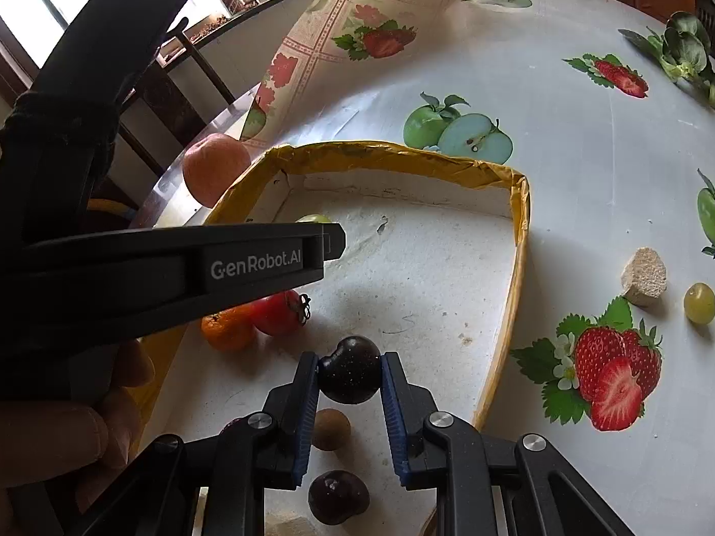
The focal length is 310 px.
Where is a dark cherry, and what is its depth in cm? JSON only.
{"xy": [349, 377], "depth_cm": 11.3}
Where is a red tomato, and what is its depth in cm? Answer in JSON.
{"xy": [280, 314], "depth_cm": 17.0}
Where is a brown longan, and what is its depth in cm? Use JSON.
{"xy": [332, 428], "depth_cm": 13.4}
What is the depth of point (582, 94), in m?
0.169
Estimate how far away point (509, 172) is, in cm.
14.6
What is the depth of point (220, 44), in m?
0.826
